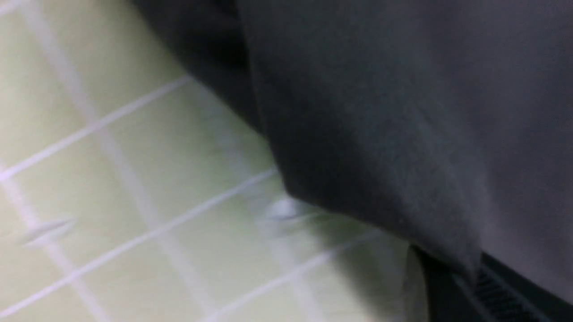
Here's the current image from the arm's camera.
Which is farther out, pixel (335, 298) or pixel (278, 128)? pixel (335, 298)
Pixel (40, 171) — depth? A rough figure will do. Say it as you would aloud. fourteen centimetres
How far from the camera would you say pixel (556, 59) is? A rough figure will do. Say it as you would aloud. fifteen centimetres
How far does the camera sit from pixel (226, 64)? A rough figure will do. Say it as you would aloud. fourteen centimetres
